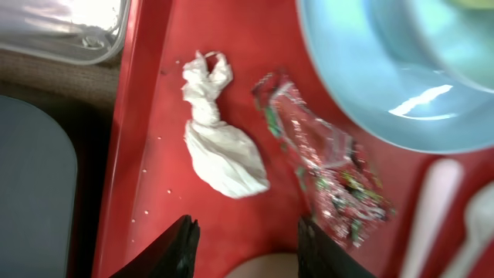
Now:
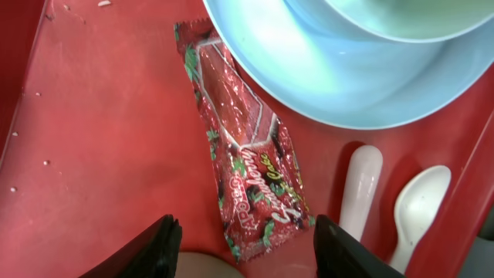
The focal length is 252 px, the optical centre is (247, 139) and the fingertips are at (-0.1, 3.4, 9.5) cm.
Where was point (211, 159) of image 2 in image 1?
[297, 177]
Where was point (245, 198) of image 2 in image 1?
[332, 206]
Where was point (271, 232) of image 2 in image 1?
[357, 229]
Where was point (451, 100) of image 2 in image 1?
out of view
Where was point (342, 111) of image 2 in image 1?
[418, 133]
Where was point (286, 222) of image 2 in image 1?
[371, 218]
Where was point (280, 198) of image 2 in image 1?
[363, 201]
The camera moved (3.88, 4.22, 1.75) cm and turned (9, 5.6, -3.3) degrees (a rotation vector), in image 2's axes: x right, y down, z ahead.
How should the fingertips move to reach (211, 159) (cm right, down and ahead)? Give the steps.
Match in image 1: (297, 177)
Lens distortion: small
Without the rotation = (297, 177) rotated by (-9, -5.6, 3.3) degrees = (270, 220)
Parallax in y = 220 − 159 = 61 px
Pixels from centre = 220 − 139 = 81 px
Depth = (focal length × move down − pixels from centre × move ahead) / parallax = (252 × 4.22 − 81 × 1.75) / 61 = (1063.44 − 141.75) / 61 = 921.69 / 61 = 15.1 cm
Right of the camera = (x − centre x) × depth / focal length = (211 − 247) × 15.1 / 252 = -2.2 cm
Down from the camera = (y − centre y) × depth / focal length = (159 − 139) × 15.1 / 252 = 1.2 cm
Offset = (right, down, depth) − fingertips = (-2.2, 1.2, 15.1) − (-0.1, 3.4, 9.5) = (-2.1, -2.2, 5.6) cm
Would closing now pinch that exact spot? no
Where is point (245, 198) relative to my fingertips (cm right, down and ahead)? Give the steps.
Match in image 1: (332, 206)
Lens distortion: small
Without the rotation = (332, 206) rotated by (-9, -5.6, 3.3) degrees = (304, 252)
Parallax in x = 304 − 245 = 59 px
Pixels from centre = 304 − 247 = 57 px
Depth = (focal length × move right − pixels from centre × move ahead) / parallax = (252 × 3.88 − 57 × 1.75) / 59 = (977.76 − 99.75) / 59 = 878.01 / 59 = 14.9 cm
Right of the camera = (x − centre x) × depth / focal length = (245 − 247) × 14.9 / 252 = -0.1 cm
Down from the camera = (y − centre y) × depth / focal length = (198 − 139) × 14.9 / 252 = 3.5 cm
Offset = (right, down, depth) − fingertips = (-0.1, 3.5, 14.9) − (-0.1, 3.4, 9.5) = (0.0, 0.1, 5.4) cm
Would closing now pinch that exact spot? no
